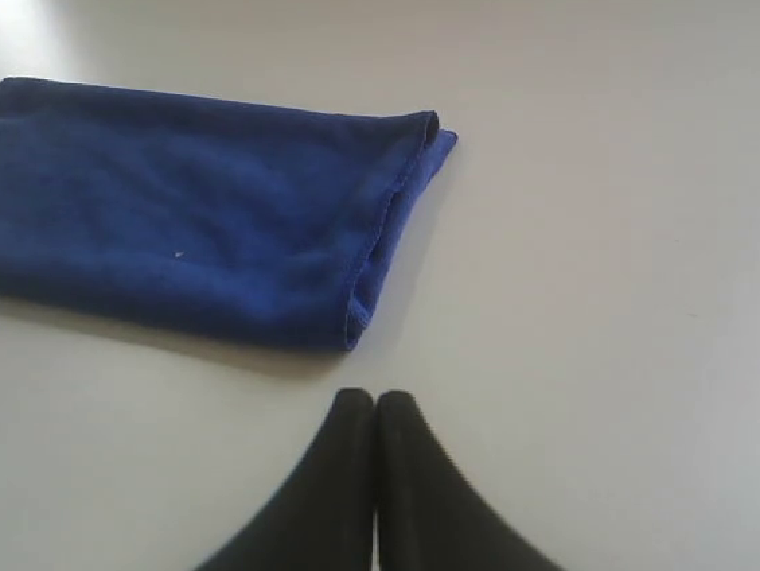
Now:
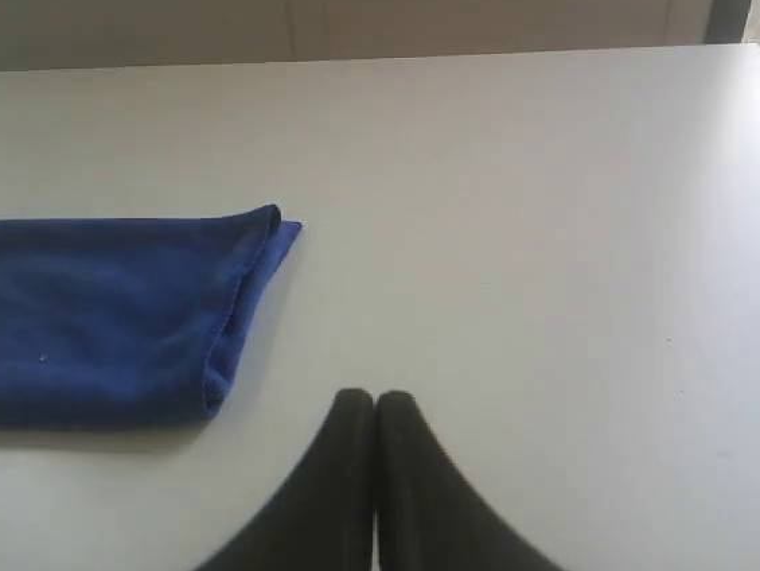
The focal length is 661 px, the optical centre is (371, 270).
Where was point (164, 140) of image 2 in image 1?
[309, 15]
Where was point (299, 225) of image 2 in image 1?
[454, 137]
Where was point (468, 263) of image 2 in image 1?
[655, 212]
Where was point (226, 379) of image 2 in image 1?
[367, 310]
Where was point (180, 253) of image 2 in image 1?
[324, 155]
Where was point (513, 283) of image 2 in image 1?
[709, 246]
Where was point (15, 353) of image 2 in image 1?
[149, 244]
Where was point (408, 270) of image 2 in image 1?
[579, 210]
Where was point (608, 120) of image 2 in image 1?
out of view
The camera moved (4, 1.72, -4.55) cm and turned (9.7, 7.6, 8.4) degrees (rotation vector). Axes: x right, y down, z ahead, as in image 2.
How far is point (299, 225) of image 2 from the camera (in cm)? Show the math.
Same point in image 1: (454, 137)
Lens distortion: small
Corrected for the turn = (454, 137) rotated by (-9.7, -7.6, -8.4) degrees = (354, 247)
Shift in x = 354 - 299 = 55 px
Pixels from centre = 354 - 371 = -17 px
Depth = (focal length × move right - pixels from centre × move ahead) / shift = (661 × 4 - (-17) × (-4.55)) / 55 = (2644 - 77.35) / 55 = 2566.65 / 55 = 46.7 cm
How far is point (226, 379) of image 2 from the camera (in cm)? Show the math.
Same point in image 1: (367, 310)
Lens distortion: small
Corrected for the turn = (367, 310) rotated by (-9.7, -7.6, -8.4) degrees = (292, 432)
Shift in x = 292 - 226 = 66 px
Pixels from centre = 292 - 371 = -79 px
Depth = (focal length × move right - pixels from centre × move ahead) / shift = (661 × 4 - (-79) × (-4.55)) / 66 = (2644 - 359.45) / 66 = 2284.55 / 66 = 34.6 cm
